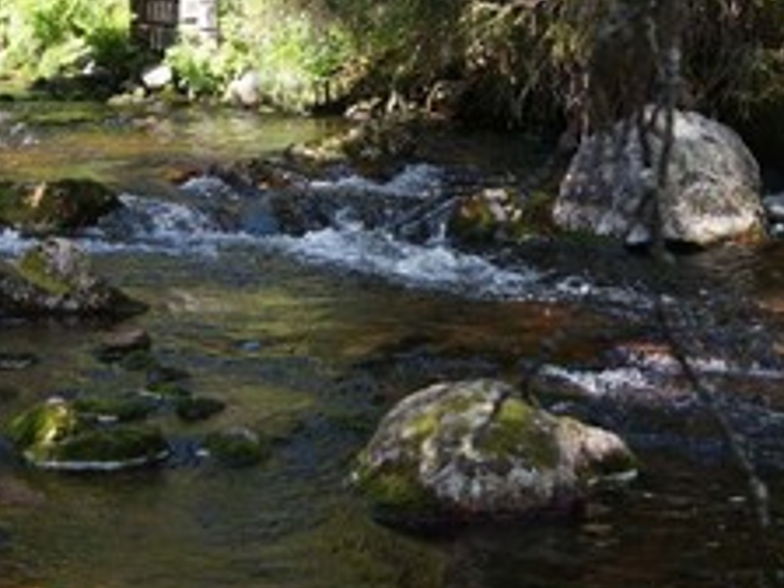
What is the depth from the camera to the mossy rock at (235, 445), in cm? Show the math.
Edges: (201, 448), (269, 448)
True size parallel to the image plane ≈ 29.0 cm
Apparent size = 269 − 201 = 68 px
Focal length ≈ 1650 px
Depth = focal length × true size / apparent size = 1650 × 29.0 / 68 = 703.7 cm
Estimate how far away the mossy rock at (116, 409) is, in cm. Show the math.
Edges: (74, 407), (159, 404)
True size parallel to the image plane ≈ 38.8 cm
Apparent size = √((159 − 74)² + (407 − 404)²) = 85 px
Depth = focal length × true size / apparent size = 1650 × 38.8 / 85 = 753.2 cm
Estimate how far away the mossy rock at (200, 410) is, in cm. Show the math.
Edges: (175, 409), (226, 406)
True size parallel to the image plane ≈ 23.7 cm
Apparent size = √((226 − 175)² + (409 − 406)²) = 51 px
Depth = focal length × true size / apparent size = 1650 × 23.7 / 51 = 766.8 cm
